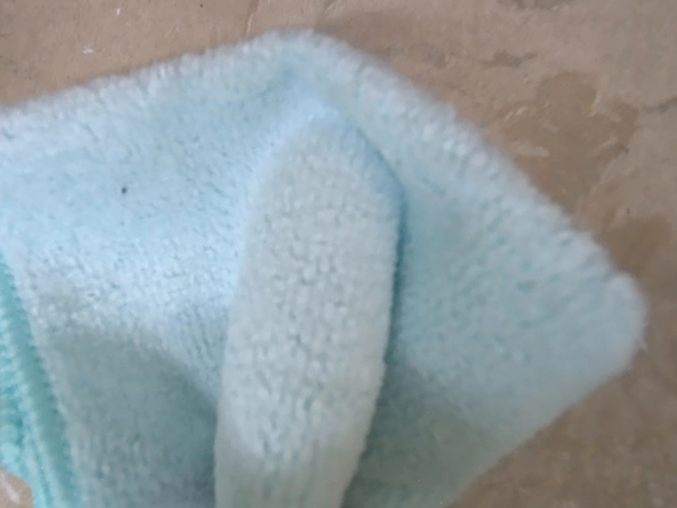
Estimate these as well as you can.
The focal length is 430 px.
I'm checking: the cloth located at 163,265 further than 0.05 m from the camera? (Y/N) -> Y
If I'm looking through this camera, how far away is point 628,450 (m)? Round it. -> 0.11 m
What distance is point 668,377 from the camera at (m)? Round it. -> 0.11 m
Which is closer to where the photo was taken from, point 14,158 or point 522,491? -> Point 14,158
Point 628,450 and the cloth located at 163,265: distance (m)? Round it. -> 0.11 m
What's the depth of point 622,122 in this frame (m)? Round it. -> 0.12 m
